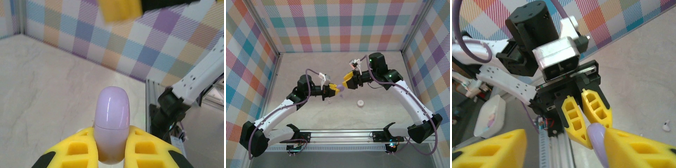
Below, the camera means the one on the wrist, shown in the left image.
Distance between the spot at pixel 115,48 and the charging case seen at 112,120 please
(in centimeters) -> roughly 67.9cm
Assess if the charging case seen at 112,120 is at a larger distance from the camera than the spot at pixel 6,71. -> no
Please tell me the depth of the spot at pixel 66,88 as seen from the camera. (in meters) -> roughly 0.503m
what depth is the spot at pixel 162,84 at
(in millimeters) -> roughly 767mm
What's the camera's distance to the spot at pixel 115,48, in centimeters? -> roughly 71.5cm
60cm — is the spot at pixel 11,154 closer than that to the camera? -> yes
